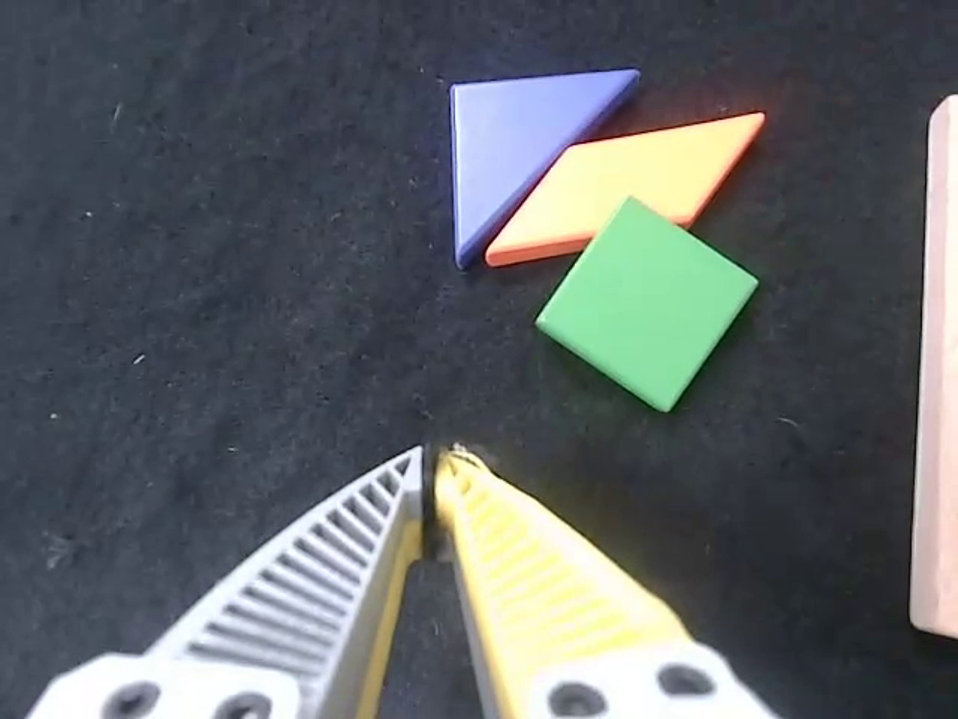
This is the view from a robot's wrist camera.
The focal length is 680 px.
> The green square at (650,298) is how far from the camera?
About 14.7 cm.
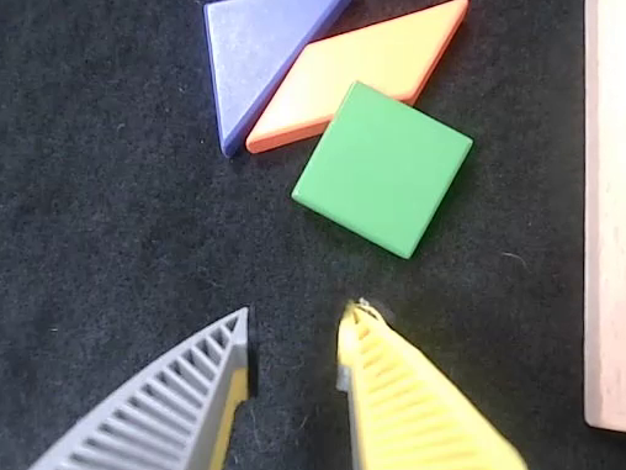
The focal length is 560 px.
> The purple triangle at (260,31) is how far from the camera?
About 15.9 cm.
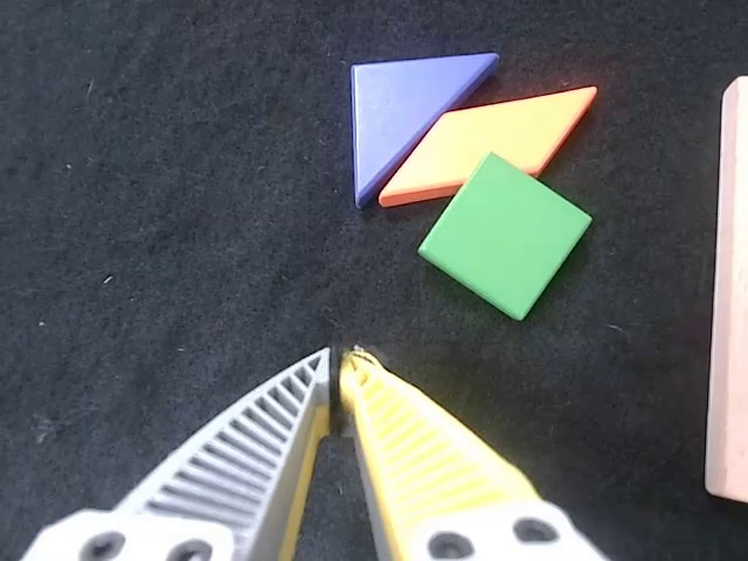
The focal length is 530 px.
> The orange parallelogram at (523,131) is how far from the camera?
About 15.9 cm.
